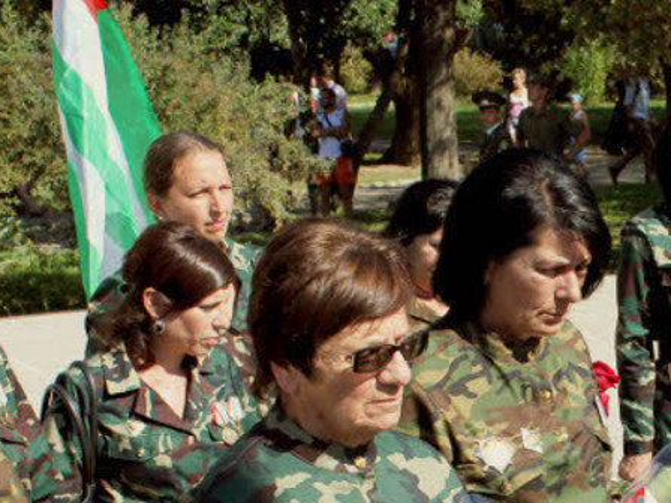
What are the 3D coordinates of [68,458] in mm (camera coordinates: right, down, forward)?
(-685, 531, 3029)

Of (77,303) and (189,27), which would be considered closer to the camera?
(77,303)

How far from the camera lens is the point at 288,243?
6.73 ft

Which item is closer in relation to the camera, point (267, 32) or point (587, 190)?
point (587, 190)

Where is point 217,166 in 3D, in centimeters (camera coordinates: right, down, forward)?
(-41, -29, 412)

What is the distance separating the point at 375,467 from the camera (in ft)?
6.81

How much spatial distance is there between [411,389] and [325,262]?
24.1 inches

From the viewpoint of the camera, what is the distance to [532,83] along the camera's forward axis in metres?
12.3

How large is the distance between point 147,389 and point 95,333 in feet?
0.89

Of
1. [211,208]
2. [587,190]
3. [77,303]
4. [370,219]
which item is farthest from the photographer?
[370,219]

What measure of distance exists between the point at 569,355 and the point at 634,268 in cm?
136

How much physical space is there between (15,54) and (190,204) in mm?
8491

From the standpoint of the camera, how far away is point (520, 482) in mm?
2515

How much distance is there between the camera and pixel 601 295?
405 inches

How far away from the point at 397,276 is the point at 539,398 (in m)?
0.72

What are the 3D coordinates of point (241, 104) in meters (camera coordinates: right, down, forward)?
(-0.95, -1.50, 12.07)

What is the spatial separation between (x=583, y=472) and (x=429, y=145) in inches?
442

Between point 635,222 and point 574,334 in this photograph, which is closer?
point 574,334

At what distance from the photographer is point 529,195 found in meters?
2.60

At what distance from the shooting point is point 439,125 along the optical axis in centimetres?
1372

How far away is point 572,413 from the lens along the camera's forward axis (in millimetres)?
2665

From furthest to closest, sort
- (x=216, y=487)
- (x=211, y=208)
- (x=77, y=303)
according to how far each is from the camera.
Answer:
(x=77, y=303) > (x=211, y=208) > (x=216, y=487)

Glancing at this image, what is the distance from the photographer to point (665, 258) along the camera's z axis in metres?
4.02
